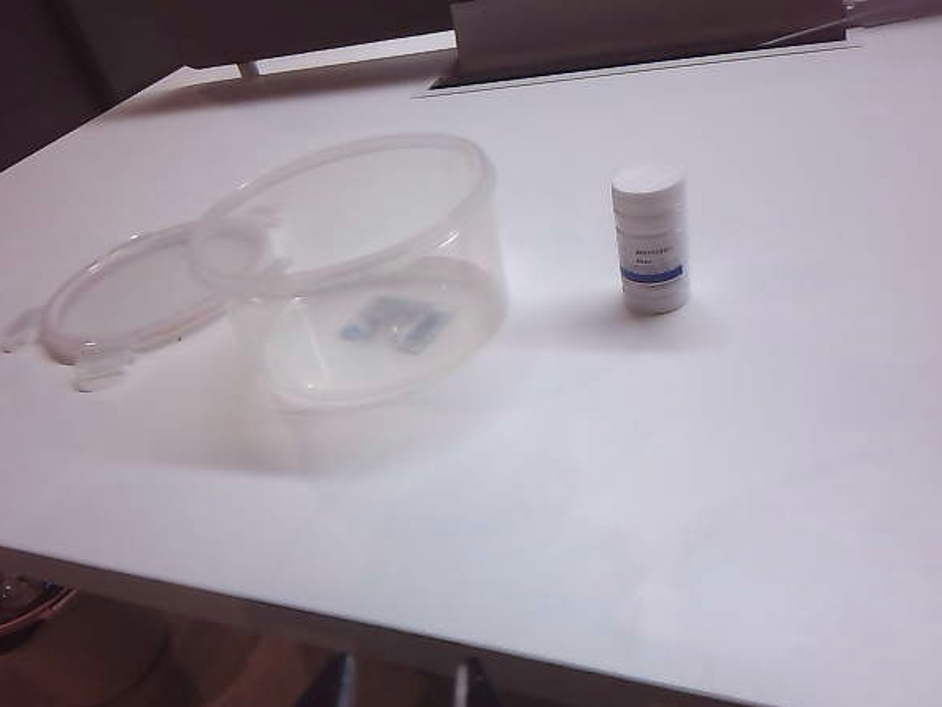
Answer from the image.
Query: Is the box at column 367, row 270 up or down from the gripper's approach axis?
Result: To aim directly at the box at column 367, row 270, the end effector must shift, in its own frame, down.
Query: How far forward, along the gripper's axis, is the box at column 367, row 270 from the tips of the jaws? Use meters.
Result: About 0.219 meters.
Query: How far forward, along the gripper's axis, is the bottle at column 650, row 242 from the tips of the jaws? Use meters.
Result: About 0.250 meters.
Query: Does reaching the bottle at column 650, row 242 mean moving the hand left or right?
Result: right
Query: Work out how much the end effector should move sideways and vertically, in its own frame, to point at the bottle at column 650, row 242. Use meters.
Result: Go 0.085 meters to the right and 0.036 meters down.
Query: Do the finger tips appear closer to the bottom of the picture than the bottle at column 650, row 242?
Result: Yes.
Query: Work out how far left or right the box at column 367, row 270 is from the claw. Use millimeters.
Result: Roughly 39 millimeters to the left.
